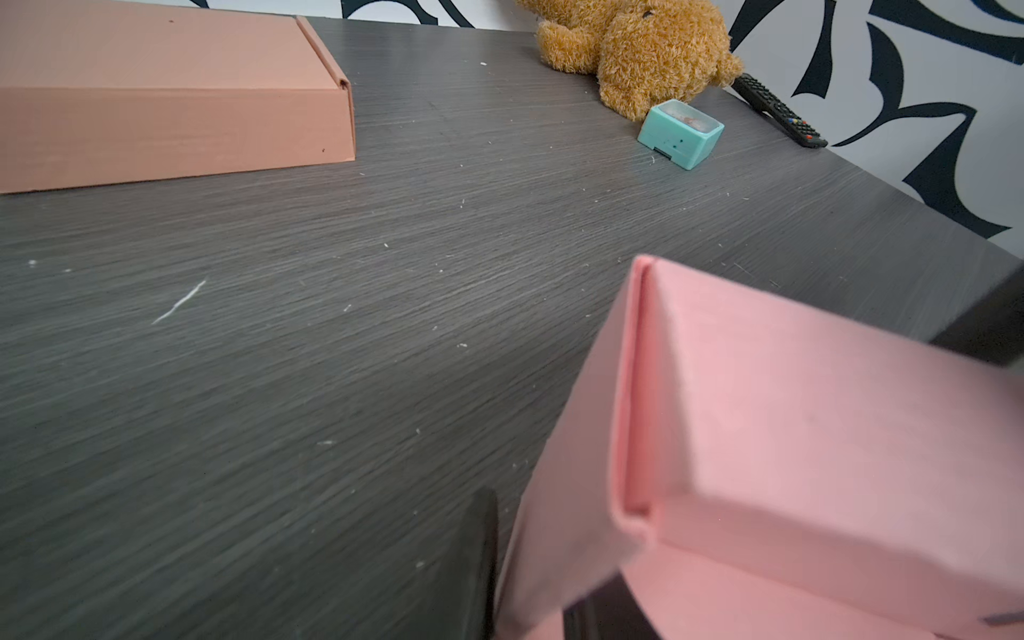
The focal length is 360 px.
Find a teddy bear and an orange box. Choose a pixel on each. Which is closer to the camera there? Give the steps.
Teddy bear: pixel (652, 47), depth: about 35.3 cm
Orange box: pixel (144, 92), depth: about 15.8 cm
Comparison: 15.8 < 35.3
Closer to the camera: orange box
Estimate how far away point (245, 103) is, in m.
0.180
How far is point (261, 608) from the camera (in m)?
0.096
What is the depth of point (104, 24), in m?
0.180
